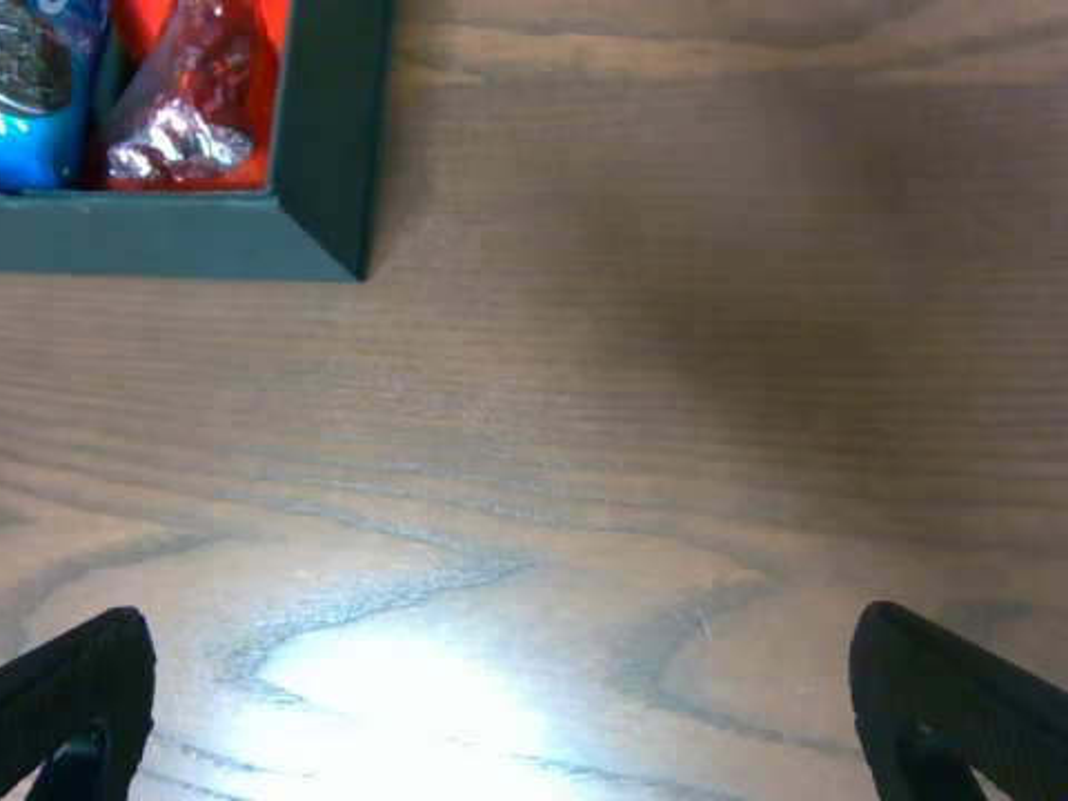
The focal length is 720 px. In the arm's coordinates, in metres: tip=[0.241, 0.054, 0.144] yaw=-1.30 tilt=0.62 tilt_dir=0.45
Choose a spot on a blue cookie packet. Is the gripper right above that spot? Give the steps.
Blue cookie packet: at (12, 101)
Going straight down, the gripper lands at: (551, 579)
Error right in the image ~ -0.158 m
Error up in the image ~ 0.144 m
Image right, in the arm's axes = (cos(yaw), sin(yaw)) = (cos(-1.30), sin(-1.30)) = (0.267, -0.964)
Image up, in the arm's axes = (-sin(yaw), cos(yaw)) = (0.964, 0.267)
Move = error right * image right + error up * image up = -0.158 * (0.267, -0.964) + 0.144 * (0.964, 0.267) = (0.097, 0.191) m
Target = tip + move = (0.241, 0.054) + (0.097, 0.191) = (0.338, 0.245) m
Distance to move = sqrt(0.097**2 + 0.191**2) = 0.214 m
Lined up (within 0.02 m)? 0.214 >= 0.02, so no
